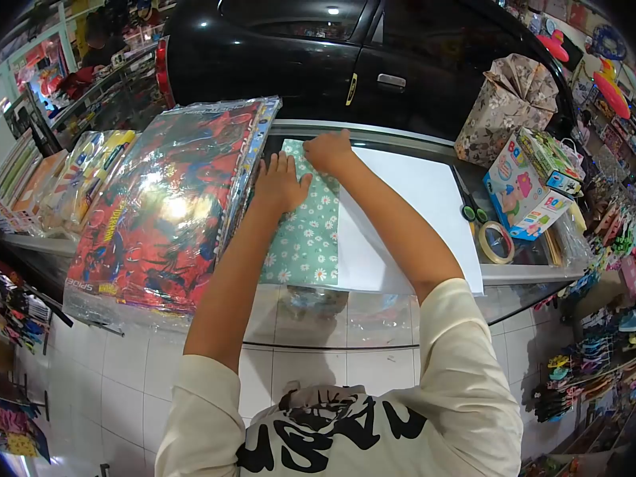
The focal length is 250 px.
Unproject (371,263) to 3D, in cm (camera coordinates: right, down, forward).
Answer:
(7.8, 3.5, 34.7)

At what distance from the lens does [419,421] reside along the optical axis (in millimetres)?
192

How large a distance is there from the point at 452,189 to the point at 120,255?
0.62m

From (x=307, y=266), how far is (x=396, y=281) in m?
0.13

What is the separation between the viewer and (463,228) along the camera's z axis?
405 millimetres

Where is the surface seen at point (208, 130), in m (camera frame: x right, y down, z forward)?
(-0.236, -0.237, 0.456)

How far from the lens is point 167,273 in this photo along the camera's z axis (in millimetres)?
285

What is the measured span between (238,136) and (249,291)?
320 mm

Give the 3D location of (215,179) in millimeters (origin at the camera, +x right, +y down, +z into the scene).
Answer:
(-169, -99, 373)

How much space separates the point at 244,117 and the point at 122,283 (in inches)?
16.27

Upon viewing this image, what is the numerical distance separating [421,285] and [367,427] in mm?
175

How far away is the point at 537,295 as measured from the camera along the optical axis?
53.6 cm

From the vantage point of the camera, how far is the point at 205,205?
1.126ft

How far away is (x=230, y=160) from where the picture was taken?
0.40m

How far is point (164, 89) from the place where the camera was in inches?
31.48

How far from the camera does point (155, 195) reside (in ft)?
1.15

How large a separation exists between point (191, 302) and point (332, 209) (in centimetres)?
25.5

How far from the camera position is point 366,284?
328 millimetres
